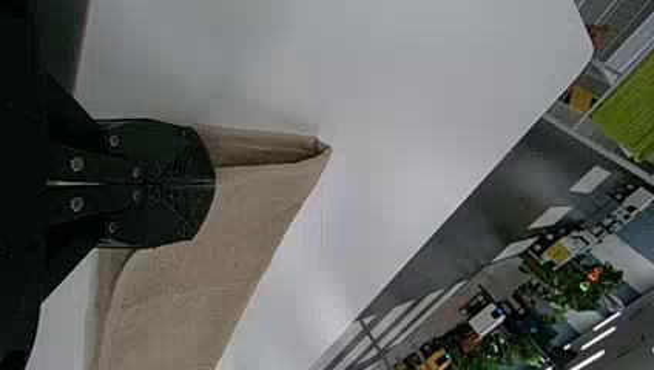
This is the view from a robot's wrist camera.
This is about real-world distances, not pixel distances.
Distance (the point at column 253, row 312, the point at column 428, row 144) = 36.1 cm
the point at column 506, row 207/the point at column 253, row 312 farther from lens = the point at column 506, row 207
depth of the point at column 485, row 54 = 36.8 cm
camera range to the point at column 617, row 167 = 630.0 cm
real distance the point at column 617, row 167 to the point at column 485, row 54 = 799.8 cm
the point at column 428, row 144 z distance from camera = 43.6 cm
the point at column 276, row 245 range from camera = 42.1 cm
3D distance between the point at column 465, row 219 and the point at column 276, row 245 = 351.8 cm
